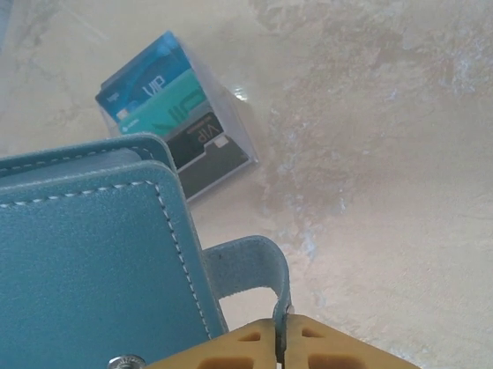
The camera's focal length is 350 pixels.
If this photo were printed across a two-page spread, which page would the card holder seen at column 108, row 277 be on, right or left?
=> left
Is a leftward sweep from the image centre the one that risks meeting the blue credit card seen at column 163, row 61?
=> yes
